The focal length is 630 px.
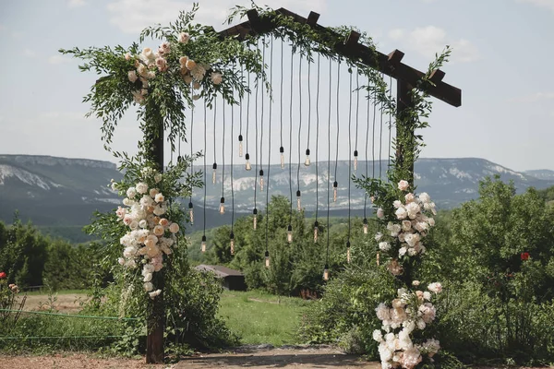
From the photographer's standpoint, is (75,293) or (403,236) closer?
(403,236)

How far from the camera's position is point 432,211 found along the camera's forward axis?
7344mm

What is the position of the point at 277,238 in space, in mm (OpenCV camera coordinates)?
(17, 2020, 23453)

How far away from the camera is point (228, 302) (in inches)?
795

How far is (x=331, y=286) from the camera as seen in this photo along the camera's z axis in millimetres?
9031

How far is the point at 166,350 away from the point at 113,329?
0.82 meters

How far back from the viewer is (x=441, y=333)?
24.2ft

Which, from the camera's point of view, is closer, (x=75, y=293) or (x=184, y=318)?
(x=184, y=318)

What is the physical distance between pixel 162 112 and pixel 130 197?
40.4 inches

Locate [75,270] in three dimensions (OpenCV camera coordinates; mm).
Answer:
(-8113, 3472, 25219)

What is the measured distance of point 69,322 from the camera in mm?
8125

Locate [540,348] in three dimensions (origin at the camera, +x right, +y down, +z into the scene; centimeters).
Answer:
(317, 197, 755)

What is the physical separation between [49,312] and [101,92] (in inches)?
138

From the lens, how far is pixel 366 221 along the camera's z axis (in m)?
7.68

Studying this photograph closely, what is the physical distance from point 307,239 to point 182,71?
16317 mm

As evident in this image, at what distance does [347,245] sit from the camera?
7.88m

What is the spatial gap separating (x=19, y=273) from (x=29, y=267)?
245 cm

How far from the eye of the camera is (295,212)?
3234 centimetres

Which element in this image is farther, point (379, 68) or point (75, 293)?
point (75, 293)

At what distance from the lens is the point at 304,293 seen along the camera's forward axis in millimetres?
21609

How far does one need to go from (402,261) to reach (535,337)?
1.97 metres
